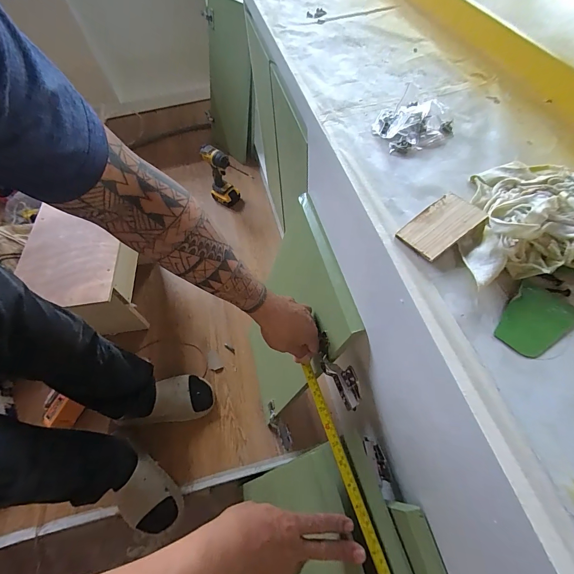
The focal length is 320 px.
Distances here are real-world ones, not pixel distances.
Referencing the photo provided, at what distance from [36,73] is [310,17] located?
0.605 meters

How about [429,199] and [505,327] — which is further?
[429,199]

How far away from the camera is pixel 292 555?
39.0 cm

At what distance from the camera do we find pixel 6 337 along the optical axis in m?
0.488

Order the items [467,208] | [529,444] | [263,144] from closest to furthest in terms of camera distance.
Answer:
[529,444]
[467,208]
[263,144]

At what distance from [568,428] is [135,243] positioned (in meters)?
0.419

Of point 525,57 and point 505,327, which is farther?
point 525,57

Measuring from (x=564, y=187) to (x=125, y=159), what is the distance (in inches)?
16.42

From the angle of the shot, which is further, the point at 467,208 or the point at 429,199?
the point at 429,199

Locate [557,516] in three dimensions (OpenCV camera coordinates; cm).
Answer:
(16.9, 14.4, 21.3)

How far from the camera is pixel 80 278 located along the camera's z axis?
856 millimetres

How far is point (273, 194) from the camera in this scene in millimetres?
1318

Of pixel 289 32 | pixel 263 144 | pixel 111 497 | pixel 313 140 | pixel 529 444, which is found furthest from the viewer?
pixel 263 144

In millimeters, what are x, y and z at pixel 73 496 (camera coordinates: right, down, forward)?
(-451, 440, 688)

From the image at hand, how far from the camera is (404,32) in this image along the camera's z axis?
55.4cm

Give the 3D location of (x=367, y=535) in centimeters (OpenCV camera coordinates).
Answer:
(10.4, 32.4, 43.8)

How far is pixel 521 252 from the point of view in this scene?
28.8 centimetres

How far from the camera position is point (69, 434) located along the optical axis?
2.256 feet

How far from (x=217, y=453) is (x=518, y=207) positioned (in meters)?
0.916

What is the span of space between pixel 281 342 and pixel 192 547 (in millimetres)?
250

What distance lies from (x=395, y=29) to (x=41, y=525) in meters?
1.390

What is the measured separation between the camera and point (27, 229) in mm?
1222

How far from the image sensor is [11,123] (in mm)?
197
